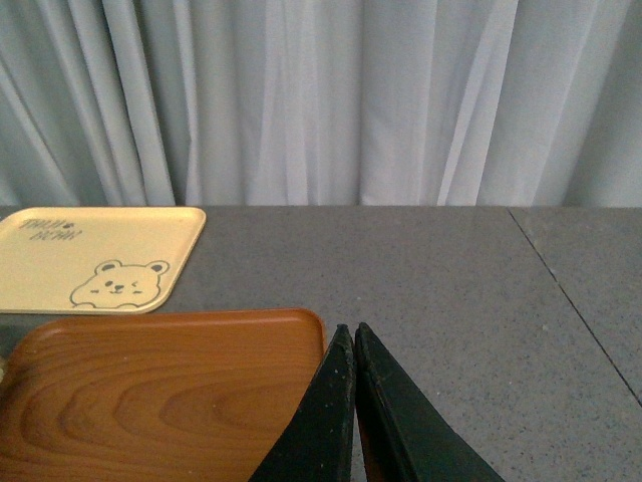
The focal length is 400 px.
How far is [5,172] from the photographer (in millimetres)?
650

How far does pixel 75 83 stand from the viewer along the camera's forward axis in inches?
21.30

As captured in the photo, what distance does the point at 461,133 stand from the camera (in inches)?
21.76

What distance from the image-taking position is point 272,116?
1.819 ft

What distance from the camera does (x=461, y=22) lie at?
1.552ft

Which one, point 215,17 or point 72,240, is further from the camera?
point 72,240

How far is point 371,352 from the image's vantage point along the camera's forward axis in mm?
85

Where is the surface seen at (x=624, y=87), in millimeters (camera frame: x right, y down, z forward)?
(416, -217, 543)

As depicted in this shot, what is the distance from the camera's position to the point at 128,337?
1.368 ft

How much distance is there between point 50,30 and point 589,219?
2.629 ft

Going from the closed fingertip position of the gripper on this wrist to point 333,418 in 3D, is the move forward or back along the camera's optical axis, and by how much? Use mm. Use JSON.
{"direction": "back", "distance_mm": 33}

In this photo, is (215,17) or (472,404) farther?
(215,17)

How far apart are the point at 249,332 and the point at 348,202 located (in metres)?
0.322

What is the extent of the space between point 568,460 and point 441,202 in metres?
0.402

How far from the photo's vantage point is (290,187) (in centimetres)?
63.2

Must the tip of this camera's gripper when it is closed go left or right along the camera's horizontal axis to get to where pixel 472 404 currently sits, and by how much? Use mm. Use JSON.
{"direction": "right", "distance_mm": 126}

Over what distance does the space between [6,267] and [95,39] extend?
32.0 cm

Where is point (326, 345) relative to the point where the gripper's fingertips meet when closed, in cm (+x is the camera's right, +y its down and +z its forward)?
(-0.3, 7.7, 29.5)

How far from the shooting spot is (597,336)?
1.360 feet

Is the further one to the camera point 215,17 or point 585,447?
point 215,17

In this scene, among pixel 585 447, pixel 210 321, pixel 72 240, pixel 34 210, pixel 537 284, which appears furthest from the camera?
pixel 34 210

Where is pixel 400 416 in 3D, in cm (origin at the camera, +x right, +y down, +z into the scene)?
(1.4, 2.9, 6.8)

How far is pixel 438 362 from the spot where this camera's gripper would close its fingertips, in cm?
32.1

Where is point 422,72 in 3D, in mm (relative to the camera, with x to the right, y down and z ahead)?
(127, -216, 496)

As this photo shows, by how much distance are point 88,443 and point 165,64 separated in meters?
0.466

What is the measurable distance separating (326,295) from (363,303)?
45 millimetres

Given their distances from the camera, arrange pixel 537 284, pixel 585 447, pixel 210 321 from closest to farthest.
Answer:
pixel 585 447, pixel 210 321, pixel 537 284
